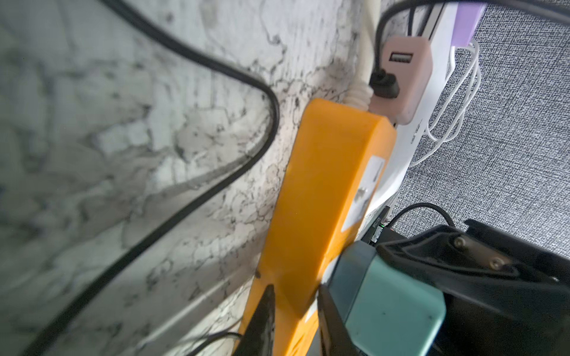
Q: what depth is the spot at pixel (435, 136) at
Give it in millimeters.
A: 547 mm
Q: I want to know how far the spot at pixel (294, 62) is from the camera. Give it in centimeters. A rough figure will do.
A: 6 cm
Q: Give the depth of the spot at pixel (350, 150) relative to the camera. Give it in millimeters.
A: 66 mm
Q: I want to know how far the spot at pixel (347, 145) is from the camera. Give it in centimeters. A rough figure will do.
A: 7 cm
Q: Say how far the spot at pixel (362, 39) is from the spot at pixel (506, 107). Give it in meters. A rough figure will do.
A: 0.63 m
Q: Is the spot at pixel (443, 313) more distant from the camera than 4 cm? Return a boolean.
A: true
